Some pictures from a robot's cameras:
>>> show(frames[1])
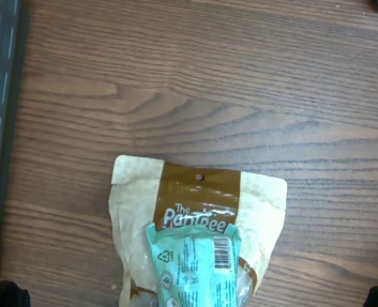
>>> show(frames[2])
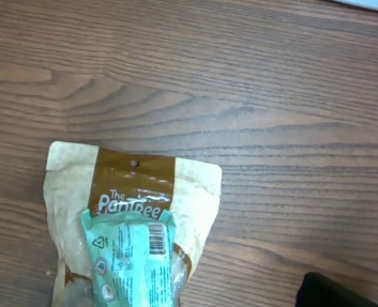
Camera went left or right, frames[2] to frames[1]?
Left.

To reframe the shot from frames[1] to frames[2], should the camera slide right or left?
Right.

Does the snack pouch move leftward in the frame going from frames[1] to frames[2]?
Yes.

